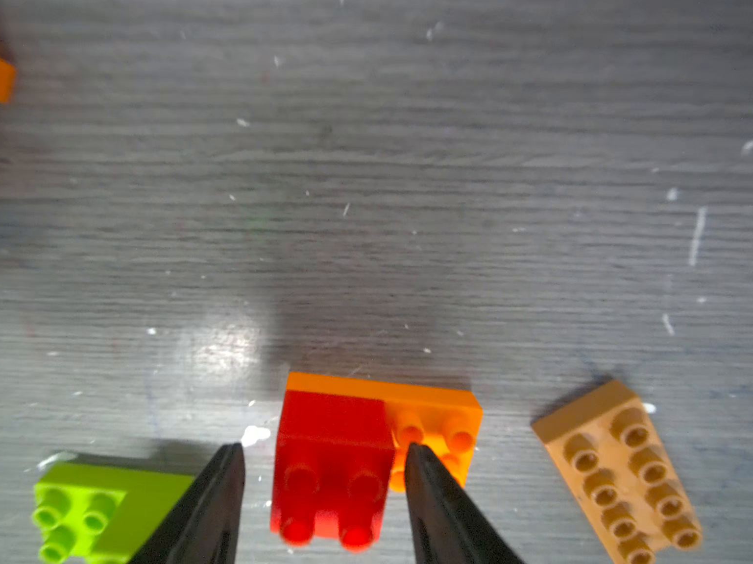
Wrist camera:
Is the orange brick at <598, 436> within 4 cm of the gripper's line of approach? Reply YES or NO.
NO
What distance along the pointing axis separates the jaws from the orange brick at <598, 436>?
The orange brick at <598, 436> is 1.0 cm ahead.
